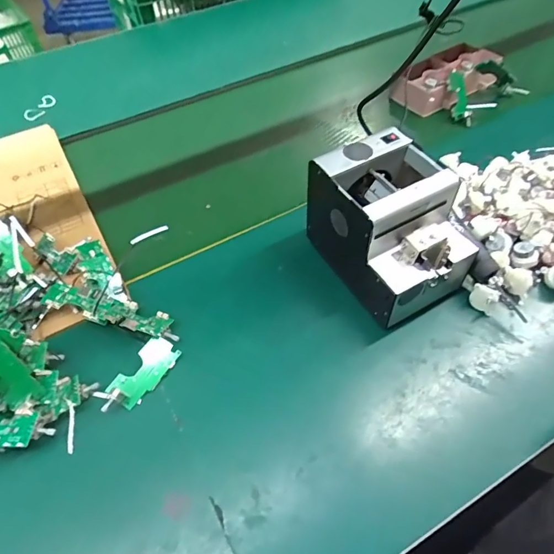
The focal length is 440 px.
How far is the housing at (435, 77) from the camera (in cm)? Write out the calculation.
Edges: (396, 103), (500, 54)
Actual span ≈ 22.5 cm
Span in the image = sqrt((500 - 396)^2 + (103 - 54)^2) = 115 px
Depth = focal length * actual span / span in the image = 440 * 22.5 / 115 = 86.1 cm
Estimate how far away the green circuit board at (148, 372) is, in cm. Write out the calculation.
Edges: (170, 343), (102, 412)
Actual span ≈ 11.2 cm
Span in the image = sqrt((170 - 102)^2 + (412 - 343)^2) = 97 px
Depth = focal length * actual span / span in the image = 440 * 11.2 / 97 = 50.8 cm
